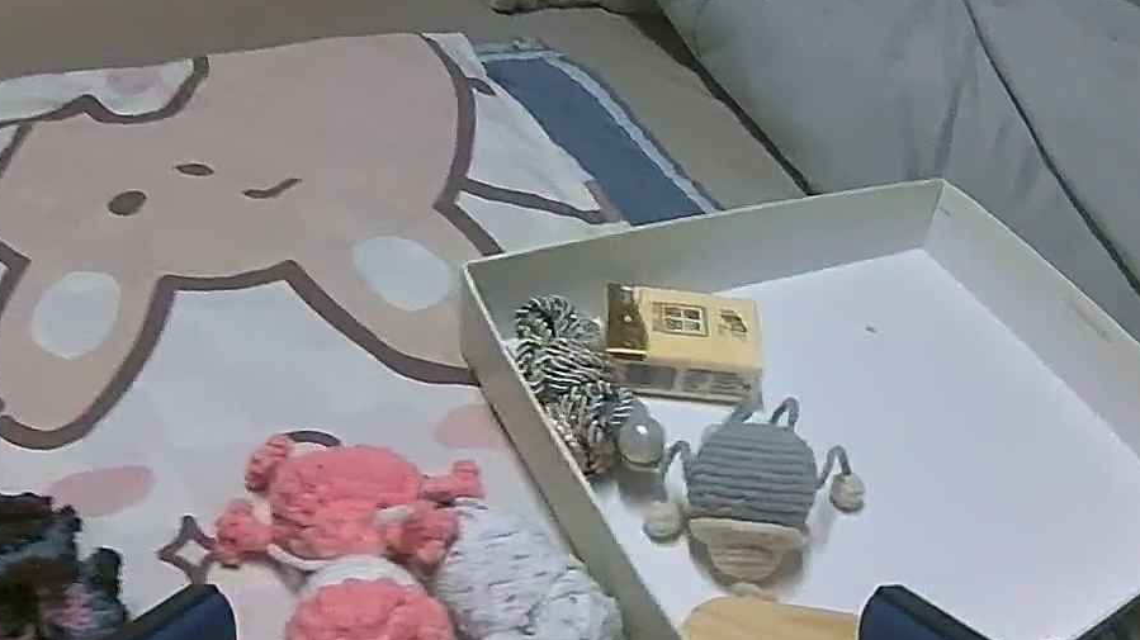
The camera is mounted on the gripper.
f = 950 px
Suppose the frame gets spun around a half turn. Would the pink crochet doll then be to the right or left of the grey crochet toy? right
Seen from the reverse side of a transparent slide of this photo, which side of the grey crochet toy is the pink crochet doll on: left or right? right
